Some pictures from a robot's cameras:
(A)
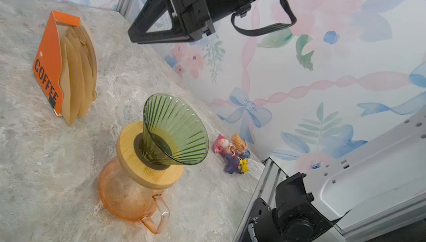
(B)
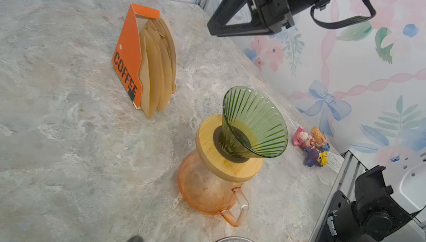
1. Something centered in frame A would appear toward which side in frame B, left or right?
right
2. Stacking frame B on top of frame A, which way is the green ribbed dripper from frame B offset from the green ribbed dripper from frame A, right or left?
right
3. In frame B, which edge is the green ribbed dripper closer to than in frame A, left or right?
right
